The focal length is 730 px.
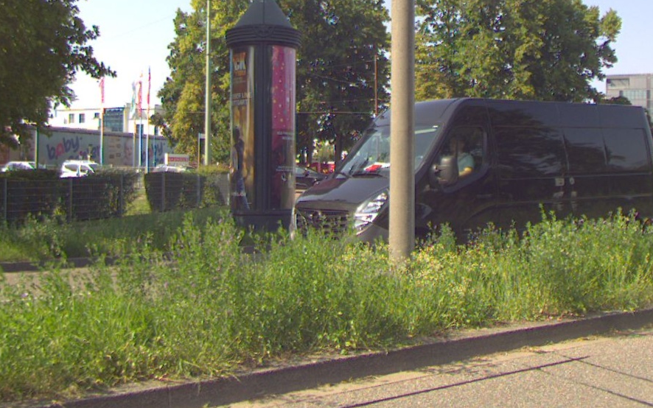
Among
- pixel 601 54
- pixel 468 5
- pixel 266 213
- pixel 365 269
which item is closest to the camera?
pixel 365 269

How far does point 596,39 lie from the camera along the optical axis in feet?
228

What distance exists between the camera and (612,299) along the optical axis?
6797 millimetres

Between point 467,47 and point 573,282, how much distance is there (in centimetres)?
5871

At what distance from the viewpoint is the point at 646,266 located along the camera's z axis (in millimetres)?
7596

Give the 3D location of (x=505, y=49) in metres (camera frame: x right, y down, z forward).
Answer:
(15.58, -12.88, 62.86)

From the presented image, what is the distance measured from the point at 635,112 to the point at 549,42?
43.7 ft

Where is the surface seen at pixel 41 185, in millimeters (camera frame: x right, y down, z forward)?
(-8481, -540, 21296)

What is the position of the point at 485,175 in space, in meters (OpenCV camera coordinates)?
(2.00, -0.36, 9.21)

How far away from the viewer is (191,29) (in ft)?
241

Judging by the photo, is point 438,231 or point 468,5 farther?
point 468,5

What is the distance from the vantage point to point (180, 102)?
75.9 meters

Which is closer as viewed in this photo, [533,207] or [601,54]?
[533,207]

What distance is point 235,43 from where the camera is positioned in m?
15.4

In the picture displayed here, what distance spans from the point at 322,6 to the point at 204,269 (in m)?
71.8

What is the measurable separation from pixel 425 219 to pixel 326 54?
6627cm

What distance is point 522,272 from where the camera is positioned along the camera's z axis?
6547mm

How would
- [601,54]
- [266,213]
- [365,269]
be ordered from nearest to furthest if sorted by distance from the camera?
[365,269], [266,213], [601,54]

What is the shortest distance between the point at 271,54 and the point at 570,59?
56.3m

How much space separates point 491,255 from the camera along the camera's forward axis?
701cm

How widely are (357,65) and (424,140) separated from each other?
67.8 m

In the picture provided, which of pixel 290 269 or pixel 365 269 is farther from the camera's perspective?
pixel 290 269

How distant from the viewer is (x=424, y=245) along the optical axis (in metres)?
7.41
